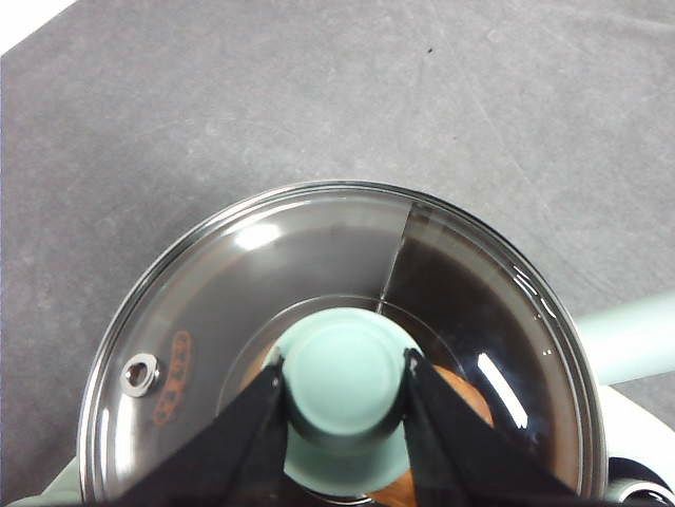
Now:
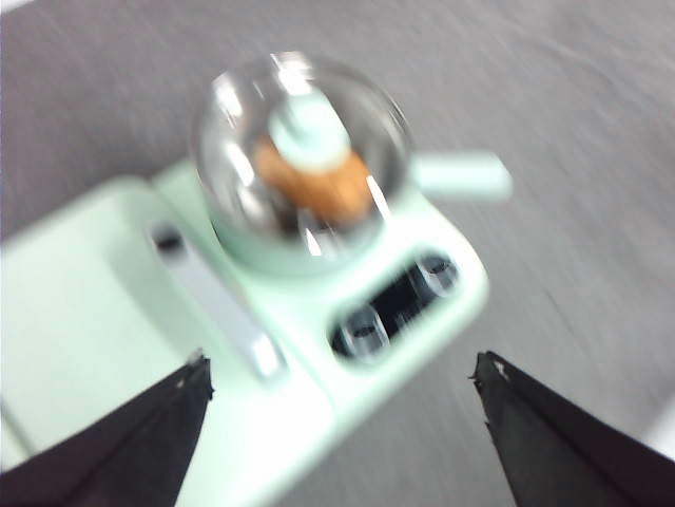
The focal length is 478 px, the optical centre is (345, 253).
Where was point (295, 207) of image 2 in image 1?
out of view
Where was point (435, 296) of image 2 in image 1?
out of view
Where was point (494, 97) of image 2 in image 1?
[572, 118]
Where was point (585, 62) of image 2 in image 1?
out of view
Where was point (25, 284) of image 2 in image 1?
out of view
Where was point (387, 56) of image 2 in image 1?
[398, 99]
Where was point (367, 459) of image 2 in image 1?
out of view
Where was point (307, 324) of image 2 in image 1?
out of view
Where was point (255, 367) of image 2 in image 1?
out of view
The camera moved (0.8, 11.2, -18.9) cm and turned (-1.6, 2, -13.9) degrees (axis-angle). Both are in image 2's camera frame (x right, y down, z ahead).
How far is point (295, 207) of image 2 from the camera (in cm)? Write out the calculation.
Same point in image 1: out of view, so can't triangulate
Depth by eye ≈ 34.0 cm
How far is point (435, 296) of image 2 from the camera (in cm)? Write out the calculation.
Same point in image 1: out of view, so can't triangulate
Depth by eye ≈ 40.0 cm
